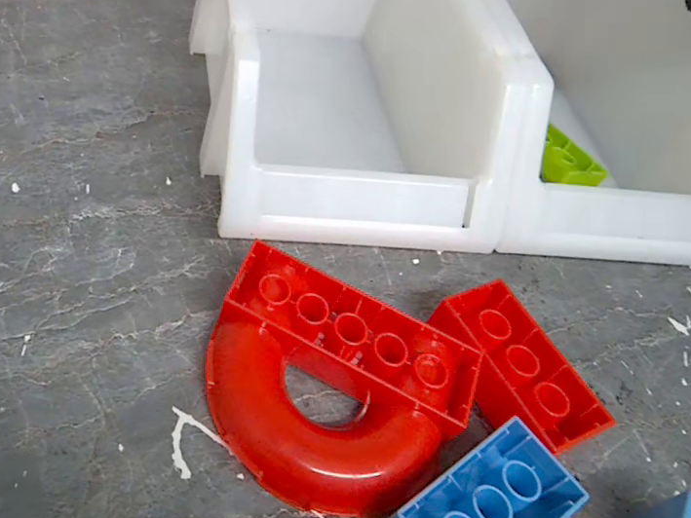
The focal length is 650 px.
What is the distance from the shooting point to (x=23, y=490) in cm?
20.4

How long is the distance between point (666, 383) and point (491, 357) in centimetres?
9.3

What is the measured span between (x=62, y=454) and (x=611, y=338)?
247 mm

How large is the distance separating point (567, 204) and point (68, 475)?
23.0cm

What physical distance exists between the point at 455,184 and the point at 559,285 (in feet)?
0.277

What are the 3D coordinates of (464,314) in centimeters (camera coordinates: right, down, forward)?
(4.3, 2.0, 29.6)

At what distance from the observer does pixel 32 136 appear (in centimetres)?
29.2

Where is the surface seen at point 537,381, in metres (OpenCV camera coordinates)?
(0.069, 0.044, 0.293)

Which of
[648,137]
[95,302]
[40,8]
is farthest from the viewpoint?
[648,137]

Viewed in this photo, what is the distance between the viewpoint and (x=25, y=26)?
0.334 m

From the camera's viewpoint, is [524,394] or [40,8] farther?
[40,8]

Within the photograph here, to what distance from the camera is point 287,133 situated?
1.145ft

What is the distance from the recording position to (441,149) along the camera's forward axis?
0.328m

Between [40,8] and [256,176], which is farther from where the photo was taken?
[40,8]

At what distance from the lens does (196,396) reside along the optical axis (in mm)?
249

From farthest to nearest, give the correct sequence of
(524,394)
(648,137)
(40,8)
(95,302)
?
(648,137) > (40,8) > (524,394) > (95,302)

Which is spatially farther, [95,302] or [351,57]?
[351,57]

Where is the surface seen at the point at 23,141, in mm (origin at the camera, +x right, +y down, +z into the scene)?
(-154, -54, 288)

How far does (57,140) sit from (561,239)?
23.1cm

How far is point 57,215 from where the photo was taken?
0.271 meters

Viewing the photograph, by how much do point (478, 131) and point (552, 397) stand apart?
103 mm

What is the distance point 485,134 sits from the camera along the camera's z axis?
0.301 m

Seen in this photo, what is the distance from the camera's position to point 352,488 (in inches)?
9.44
